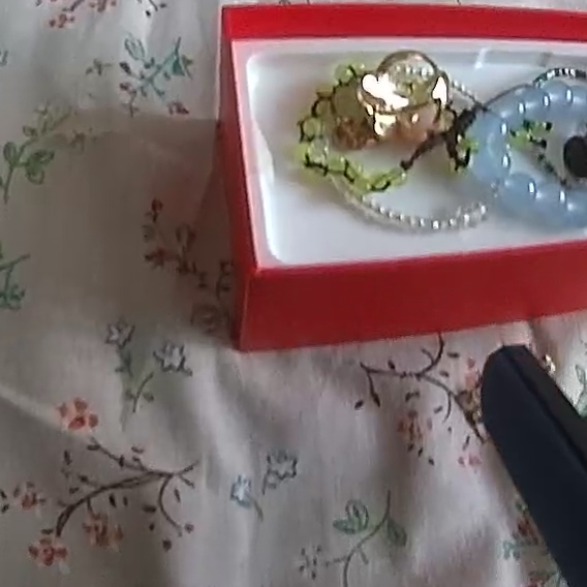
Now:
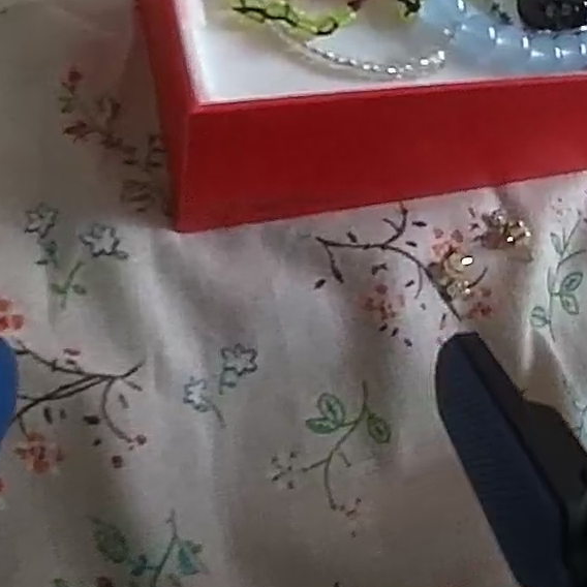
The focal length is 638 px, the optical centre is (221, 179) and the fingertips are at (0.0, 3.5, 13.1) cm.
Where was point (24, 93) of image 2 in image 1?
[110, 218]
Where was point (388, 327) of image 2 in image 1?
[414, 446]
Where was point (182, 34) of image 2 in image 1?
[250, 190]
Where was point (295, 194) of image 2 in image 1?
[343, 329]
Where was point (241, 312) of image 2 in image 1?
[287, 426]
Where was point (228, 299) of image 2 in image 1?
[278, 415]
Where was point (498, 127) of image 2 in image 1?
[533, 275]
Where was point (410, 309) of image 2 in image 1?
[437, 432]
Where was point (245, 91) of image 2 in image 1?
[303, 248]
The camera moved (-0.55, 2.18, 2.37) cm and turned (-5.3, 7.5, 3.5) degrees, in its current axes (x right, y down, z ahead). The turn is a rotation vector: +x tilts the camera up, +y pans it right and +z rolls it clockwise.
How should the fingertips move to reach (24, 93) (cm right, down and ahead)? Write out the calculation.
Match in image 1: (110, 218)
Lens distortion: small
Without the rotation = (110, 218) rotated by (5.3, -7.5, -3.5) degrees = (23, 169)
Parallax in y = 169 - 93 = 76 px
Pixels from centre = 169 - 179 = -10 px
Depth = (focal length · move down - pixels from centre · move ahead) / parallax = (638 · 2.18 - (-10) · 2.37) / 76 = (1390.84 - (-23.7)) / 76 = 1414.54 / 76 = 18.6 cm
Right of the camera ≈ -6.0 cm
Down from the camera ≈ -2.6 cm
From the fingertips = (right, down, depth) - fingertips = (-6.0, -2.6, 18.6) - (0.0, 3.5, 13.1) = (-6.0, -6.1, 5.5) cm
Between the fingers? no
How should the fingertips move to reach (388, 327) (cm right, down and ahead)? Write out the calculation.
Match in image 1: (414, 446)
Lens distortion: too large to triangulate
Depth ≈ 16.7 cm
Right of the camera ≈ 4.6 cm
Down from the camera ≈ 4.0 cm
From the fingertips = (right, down, depth) - fingertips = (4.6, 4.0, 16.7) - (0.0, 3.5, 13.1) = (4.6, 0.5, 3.6) cm
Between the fingers? no
